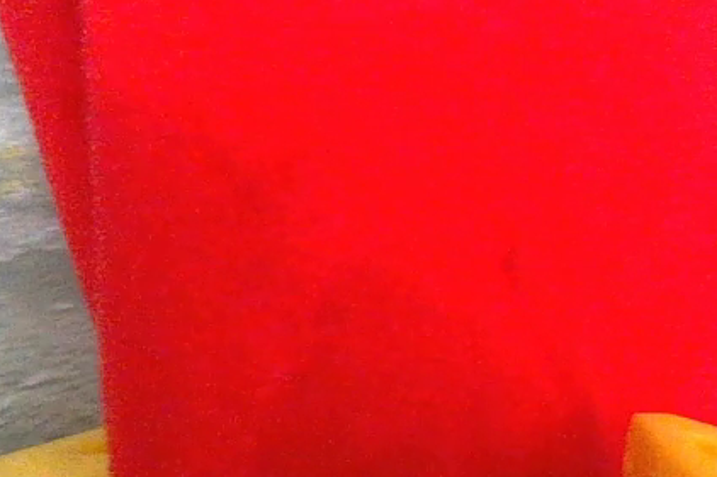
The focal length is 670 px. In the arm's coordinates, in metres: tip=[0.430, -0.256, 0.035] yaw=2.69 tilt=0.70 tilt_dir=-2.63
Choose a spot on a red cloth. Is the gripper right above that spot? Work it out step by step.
Red cloth: at (481, 128)
Where the gripper would land: (408, 450)
Offset right in the picture ≈ 0.010 m
Offset up in the picture ≈ 0.046 m
Picture right, in the arm's axes = (cos(yaw), sin(yaw)) = (cos(2.69), sin(2.69)) = (-0.900, 0.436)
Picture up, in the arm's axes = (-sin(yaw), cos(yaw)) = (-0.436, -0.900)
Move = offset right * picture right + offset up * picture up = 0.010 * (-0.900, 0.436) + 0.046 * (-0.436, -0.900) = (-0.029, -0.037) m
Target = tip + move = (0.430, -0.256) + (-0.029, -0.037) = (0.401, -0.293) m
Length of the move = sqrt((-0.029)^2 + (-0.037)^2) = 0.047 m
Lined up (within 0.02 m)? 0.047 >= 0.02, so no
